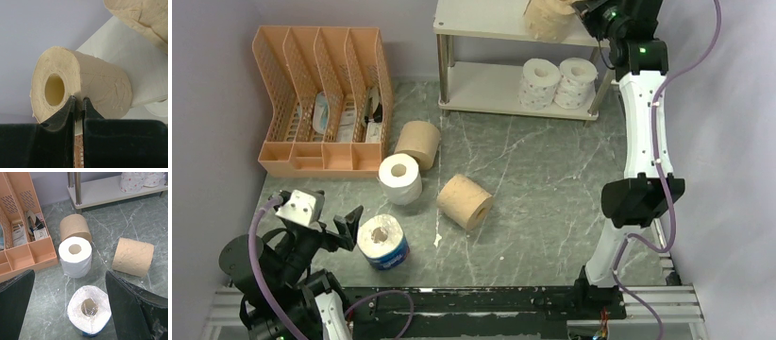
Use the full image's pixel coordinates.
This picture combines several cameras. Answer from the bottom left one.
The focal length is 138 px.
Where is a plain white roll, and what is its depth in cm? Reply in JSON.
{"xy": [75, 256], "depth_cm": 41.9}
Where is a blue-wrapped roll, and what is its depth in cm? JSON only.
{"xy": [88, 313], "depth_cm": 31.4}
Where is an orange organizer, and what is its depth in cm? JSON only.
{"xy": [42, 256], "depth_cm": 54.8}
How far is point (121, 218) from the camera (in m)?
0.651
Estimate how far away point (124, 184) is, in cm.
64.0
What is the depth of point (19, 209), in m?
0.549
